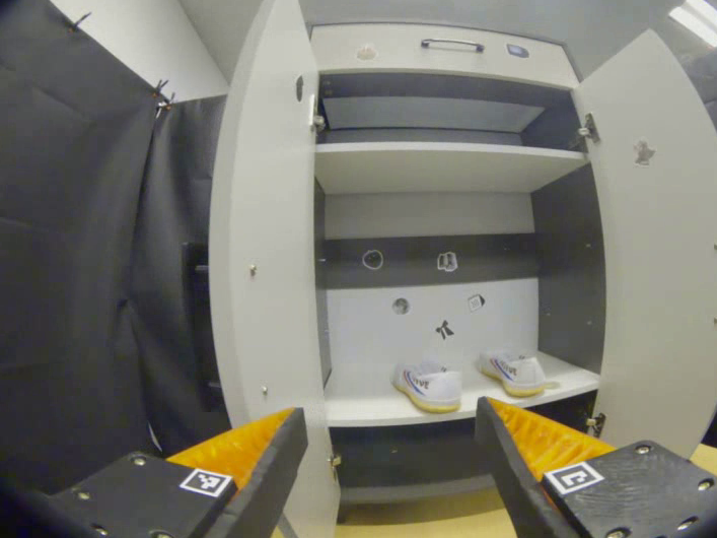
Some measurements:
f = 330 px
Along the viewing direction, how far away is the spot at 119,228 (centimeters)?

85.3 cm.

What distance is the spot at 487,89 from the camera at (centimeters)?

45.8 cm.

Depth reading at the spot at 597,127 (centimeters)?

36.4 cm.

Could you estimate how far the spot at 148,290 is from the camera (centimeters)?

90.9 cm.

